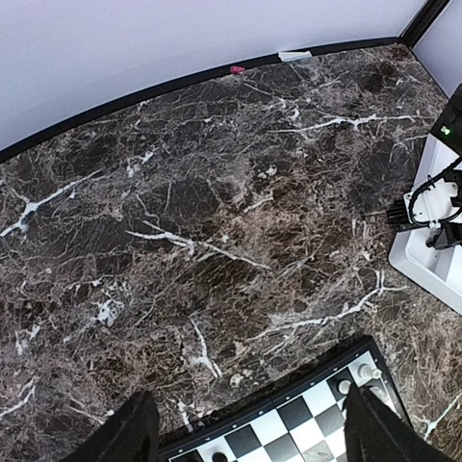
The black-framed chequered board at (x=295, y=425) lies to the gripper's right.
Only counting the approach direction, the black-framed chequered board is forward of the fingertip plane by 141 mm.
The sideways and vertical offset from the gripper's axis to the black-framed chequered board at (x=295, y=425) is 53 mm right and 234 mm down.
